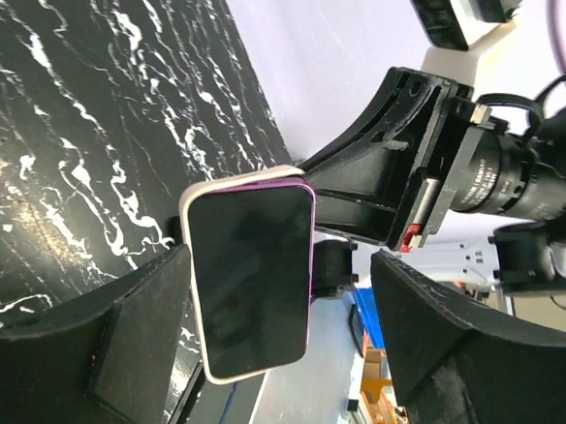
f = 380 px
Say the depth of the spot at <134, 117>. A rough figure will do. ~16 inches
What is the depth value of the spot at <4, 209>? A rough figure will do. ~11 inches
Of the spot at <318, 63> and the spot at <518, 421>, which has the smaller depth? The spot at <518, 421>
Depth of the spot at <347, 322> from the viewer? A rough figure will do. ~38 inches
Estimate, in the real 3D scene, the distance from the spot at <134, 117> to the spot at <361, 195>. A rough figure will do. ~12 inches
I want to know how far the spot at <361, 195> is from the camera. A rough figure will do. ~9 inches
